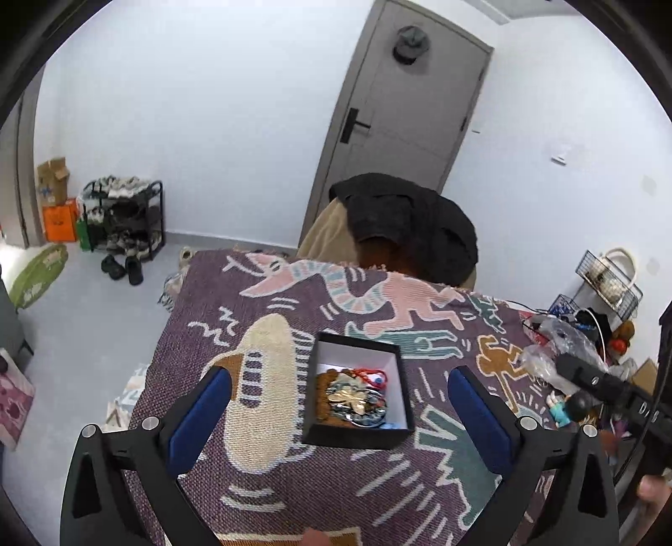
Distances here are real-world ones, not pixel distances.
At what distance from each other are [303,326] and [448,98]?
1.761 meters

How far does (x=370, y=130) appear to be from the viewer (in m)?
1.362

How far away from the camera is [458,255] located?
0.701 metres

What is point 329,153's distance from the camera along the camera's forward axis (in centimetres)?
143.1

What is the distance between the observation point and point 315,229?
727 millimetres

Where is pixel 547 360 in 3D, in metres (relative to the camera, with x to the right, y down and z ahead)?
(0.454, 0.149, 0.411)

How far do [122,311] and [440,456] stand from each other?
1536 millimetres

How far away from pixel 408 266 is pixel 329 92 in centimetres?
119.7

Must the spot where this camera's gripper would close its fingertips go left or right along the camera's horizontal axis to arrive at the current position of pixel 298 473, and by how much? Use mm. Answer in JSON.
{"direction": "left", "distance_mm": 38}

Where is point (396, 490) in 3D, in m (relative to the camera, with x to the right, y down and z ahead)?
(0.062, 0.212, 0.212)

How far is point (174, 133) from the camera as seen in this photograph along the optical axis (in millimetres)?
1139

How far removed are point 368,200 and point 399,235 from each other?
122mm

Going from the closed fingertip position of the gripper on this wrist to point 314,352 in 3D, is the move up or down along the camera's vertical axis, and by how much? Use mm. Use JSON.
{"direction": "down", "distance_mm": 31}

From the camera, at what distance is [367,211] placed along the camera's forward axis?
62.5 cm

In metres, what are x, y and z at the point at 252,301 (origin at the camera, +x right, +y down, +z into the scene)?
(-0.131, 0.014, 0.381)

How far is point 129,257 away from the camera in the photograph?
48.88 inches

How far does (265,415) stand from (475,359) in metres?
0.368

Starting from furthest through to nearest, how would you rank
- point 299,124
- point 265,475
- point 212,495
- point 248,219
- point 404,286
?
point 248,219
point 299,124
point 404,286
point 265,475
point 212,495

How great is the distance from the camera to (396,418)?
255mm

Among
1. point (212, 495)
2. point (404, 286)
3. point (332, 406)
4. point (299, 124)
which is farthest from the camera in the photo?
point (299, 124)

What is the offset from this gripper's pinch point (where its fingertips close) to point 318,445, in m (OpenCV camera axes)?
(-0.020, 0.126, 0.106)

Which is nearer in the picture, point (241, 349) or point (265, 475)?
point (265, 475)

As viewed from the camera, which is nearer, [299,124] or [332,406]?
[332,406]

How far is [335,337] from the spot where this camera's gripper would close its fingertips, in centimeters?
16.7

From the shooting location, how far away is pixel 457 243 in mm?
702

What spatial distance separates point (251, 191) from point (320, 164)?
1.558 ft

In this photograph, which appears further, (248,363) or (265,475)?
(248,363)
